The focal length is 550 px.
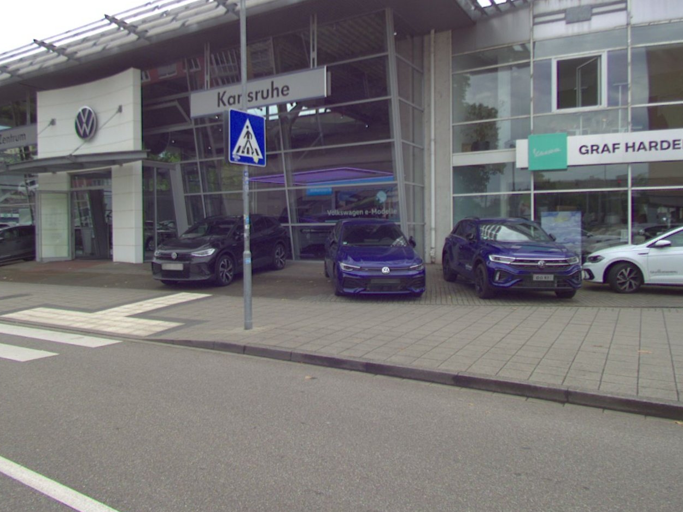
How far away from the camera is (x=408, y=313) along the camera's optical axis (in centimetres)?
902

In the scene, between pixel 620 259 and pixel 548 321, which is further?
pixel 620 259

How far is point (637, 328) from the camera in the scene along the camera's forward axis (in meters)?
7.88

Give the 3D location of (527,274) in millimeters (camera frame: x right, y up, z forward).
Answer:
(3300, -306, 10095)

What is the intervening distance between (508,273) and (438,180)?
6.42 m

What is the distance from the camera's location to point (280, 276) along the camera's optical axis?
1414 cm

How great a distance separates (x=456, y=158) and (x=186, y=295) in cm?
856

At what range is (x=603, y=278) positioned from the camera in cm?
1190

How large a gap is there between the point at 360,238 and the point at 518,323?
18.8 ft

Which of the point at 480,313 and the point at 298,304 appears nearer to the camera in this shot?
the point at 480,313

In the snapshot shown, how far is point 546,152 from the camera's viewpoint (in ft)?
47.4

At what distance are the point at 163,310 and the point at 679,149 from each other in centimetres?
1233

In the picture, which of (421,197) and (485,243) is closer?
(485,243)

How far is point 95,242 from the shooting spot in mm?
21070

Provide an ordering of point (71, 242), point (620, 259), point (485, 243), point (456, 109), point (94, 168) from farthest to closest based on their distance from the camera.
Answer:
point (71, 242) → point (94, 168) → point (456, 109) → point (620, 259) → point (485, 243)

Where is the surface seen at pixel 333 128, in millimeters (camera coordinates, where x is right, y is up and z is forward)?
(-448, 6693, 29203)

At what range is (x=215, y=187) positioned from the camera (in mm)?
20341

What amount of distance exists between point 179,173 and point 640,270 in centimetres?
1386

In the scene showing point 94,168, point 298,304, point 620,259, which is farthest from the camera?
point 94,168

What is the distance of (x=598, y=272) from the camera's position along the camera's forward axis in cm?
1196

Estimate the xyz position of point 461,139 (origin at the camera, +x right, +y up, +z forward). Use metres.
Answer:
(3.56, 3.42, 16.53)

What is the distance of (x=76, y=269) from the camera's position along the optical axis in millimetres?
16919

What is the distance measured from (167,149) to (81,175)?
3.36 m
